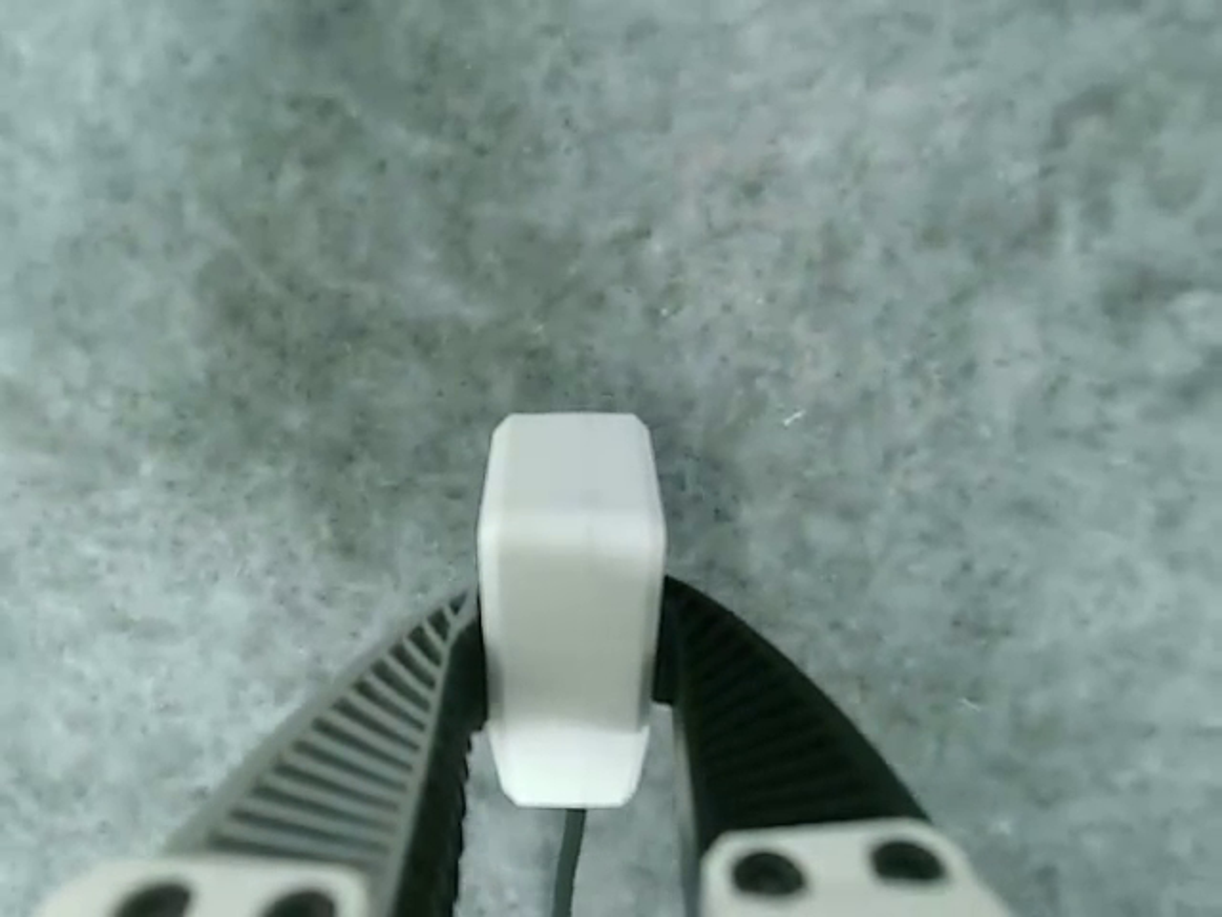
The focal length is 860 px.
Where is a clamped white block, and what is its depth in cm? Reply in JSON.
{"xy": [569, 514], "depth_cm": 10.3}
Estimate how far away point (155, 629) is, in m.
0.15
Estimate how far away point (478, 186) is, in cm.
12.3
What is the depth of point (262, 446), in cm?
13.9
